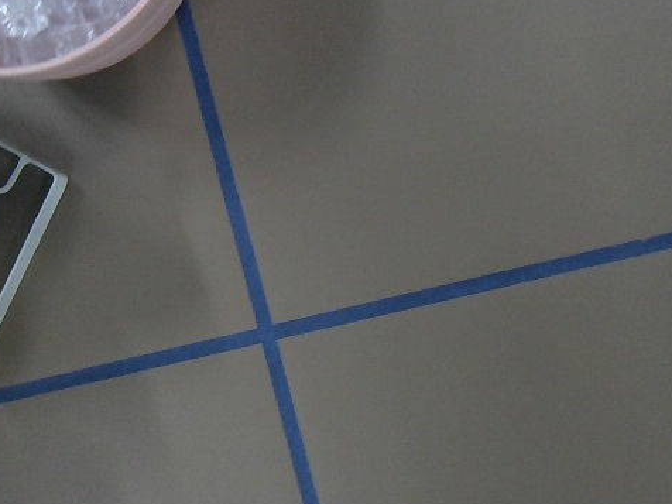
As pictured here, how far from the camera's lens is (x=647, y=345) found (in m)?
0.39

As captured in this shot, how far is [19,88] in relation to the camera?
422 mm

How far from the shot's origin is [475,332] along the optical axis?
39.7cm

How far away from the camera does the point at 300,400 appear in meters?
0.41

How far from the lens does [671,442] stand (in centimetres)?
38.6

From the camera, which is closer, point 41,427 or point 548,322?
point 548,322

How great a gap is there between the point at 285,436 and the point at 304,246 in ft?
0.39

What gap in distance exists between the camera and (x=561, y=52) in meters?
0.39

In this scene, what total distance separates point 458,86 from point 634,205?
0.13 meters

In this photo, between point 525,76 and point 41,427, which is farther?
point 41,427

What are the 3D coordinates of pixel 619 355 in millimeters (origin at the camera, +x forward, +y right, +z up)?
(389, 169, -62)

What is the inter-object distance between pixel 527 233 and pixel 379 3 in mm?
165

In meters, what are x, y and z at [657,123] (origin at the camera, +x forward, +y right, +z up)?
(0.388, 0.189, 0.076)

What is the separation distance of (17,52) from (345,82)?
0.615ft

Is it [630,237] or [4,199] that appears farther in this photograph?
[4,199]

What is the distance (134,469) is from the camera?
41.5cm

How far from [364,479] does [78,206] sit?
0.815ft

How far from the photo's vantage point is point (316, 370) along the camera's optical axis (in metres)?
0.41

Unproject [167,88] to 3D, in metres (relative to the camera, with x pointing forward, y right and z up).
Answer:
(0.414, -0.105, 0.101)

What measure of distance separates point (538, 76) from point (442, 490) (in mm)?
257

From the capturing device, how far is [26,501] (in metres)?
0.42
